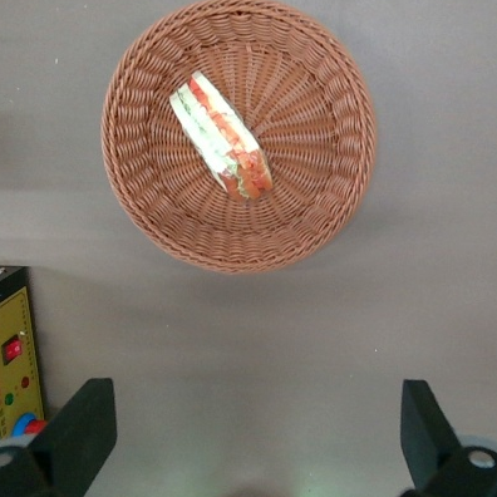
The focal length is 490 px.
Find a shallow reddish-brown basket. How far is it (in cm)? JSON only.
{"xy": [320, 201], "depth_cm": 56.7}
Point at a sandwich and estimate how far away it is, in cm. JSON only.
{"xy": [220, 136], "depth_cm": 46.5}
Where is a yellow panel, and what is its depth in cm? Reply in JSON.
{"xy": [0, 350], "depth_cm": 54.3}
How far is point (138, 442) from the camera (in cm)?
67.5
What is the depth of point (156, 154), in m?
0.563
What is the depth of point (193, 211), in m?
0.577
